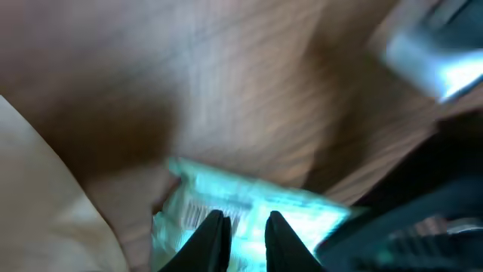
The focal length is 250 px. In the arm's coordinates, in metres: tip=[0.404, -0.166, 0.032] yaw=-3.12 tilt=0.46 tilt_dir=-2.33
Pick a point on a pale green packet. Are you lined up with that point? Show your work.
Pale green packet: at (213, 189)
Going straight down, the gripper lands at: (229, 208)
Gap right in the image ≈ -0.006 m
Gap up in the image ≈ 0.008 m
Image right, in the arm's axes = (cos(yaw), sin(yaw)) = (cos(-3.12), sin(-3.12)) = (-1.000, -0.022)
Image up, in the arm's axes = (-sin(yaw), cos(yaw)) = (0.022, -1.000)
Move = gap right * image right + gap up * image up = -0.006 * (-1.000, -0.022) + 0.008 * (0.022, -1.000) = (0.006, -0.008) m
Target = tip + move = (0.404, -0.166) + (0.006, -0.008) = (0.410, -0.174) m
Distance to move = sqrt(0.006^2 + (-0.008)^2) = 0.010 m
Lined up (within 0.02 m)? 0.010 < 0.02, so yes
